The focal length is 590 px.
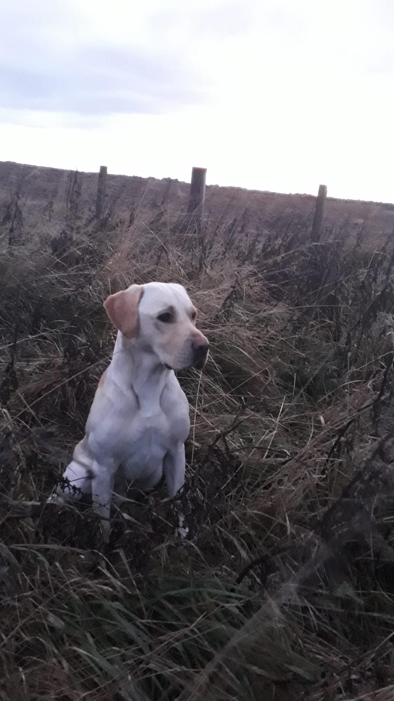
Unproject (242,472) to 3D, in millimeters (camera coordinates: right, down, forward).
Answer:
(225, 609, 2934)

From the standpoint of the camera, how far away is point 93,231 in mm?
5324

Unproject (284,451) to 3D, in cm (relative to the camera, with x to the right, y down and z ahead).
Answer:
(44, 50, 294)

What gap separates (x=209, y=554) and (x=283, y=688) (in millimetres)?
590

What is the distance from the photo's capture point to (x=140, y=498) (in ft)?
10.4

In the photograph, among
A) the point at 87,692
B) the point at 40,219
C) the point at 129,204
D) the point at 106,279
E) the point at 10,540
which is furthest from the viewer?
the point at 129,204

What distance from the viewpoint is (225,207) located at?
9055 millimetres

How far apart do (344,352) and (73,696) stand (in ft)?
8.70

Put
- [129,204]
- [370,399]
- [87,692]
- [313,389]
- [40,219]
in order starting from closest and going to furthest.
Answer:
[87,692] < [370,399] < [313,389] < [40,219] < [129,204]

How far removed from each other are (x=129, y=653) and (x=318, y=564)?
70 cm

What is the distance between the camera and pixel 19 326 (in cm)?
430

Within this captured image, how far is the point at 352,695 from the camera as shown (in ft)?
5.50

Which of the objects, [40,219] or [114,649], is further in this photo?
[40,219]

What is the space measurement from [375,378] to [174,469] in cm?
127

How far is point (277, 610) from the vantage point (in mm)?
1901

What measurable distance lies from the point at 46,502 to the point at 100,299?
2.31 meters

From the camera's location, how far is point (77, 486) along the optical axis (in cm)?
278

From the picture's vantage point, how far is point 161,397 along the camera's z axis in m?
2.76

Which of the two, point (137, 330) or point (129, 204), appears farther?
point (129, 204)

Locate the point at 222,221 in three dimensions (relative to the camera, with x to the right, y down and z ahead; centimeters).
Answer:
(30, -149, 682)

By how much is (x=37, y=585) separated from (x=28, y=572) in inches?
4.8

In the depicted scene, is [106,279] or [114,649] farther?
[106,279]

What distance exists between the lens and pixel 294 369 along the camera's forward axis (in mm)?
3877
